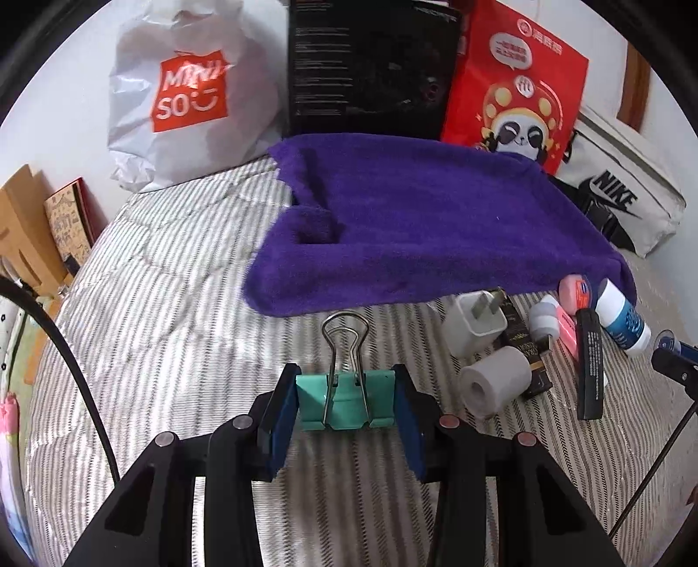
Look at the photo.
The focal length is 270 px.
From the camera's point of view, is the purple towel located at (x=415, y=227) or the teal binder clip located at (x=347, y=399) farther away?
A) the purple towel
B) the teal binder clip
A) the purple towel
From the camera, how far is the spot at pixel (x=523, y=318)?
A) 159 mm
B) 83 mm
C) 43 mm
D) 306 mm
A) 159 mm
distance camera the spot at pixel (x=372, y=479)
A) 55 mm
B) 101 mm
B) 101 mm
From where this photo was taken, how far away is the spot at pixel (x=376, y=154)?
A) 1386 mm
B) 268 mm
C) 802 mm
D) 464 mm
B) 268 mm
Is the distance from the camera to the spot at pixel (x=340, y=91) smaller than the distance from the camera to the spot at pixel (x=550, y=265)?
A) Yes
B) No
B) No
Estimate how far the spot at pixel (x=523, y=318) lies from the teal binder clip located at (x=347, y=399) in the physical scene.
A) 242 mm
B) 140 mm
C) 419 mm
B) 140 mm
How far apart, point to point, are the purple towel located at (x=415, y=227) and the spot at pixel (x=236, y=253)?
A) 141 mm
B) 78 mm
A) 141 mm
